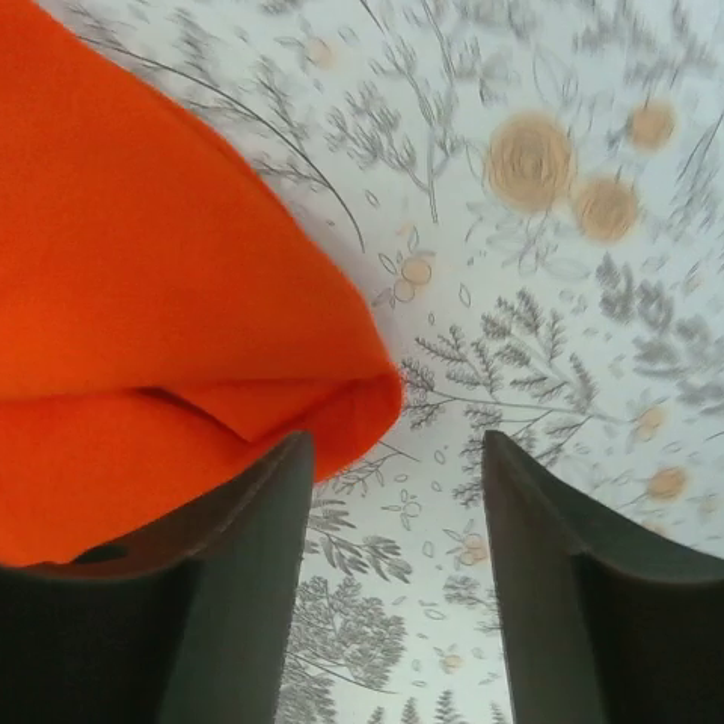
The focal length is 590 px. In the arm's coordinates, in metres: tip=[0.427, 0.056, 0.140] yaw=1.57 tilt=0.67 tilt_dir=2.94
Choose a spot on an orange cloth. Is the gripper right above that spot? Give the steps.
Orange cloth: at (134, 323)
Where the gripper would land: (368, 378)
Offset right in the image ≈ -0.079 m
Offset up in the image ≈ 0.023 m
Image right, in the arm's axes = (cos(yaw), sin(yaw)) = (cos(1.57), sin(1.57)) = (0.001, 1.000)
Image up, in the arm's axes = (-sin(yaw), cos(yaw)) = (-1.000, 0.001)
Move = offset right * image right + offset up * image up = -0.079 * (0.001, 1.000) + 0.023 * (-1.000, 0.001) = (-0.023, -0.079) m
New position = tip + move = (0.427, 0.056) + (-0.023, -0.079) = (0.404, -0.023) m
Distance to move = sqrt((-0.023)^2 + (-0.079)^2) = 0.082 m
Lined up (within 0.02 m)? 0.082 >= 0.02, so no
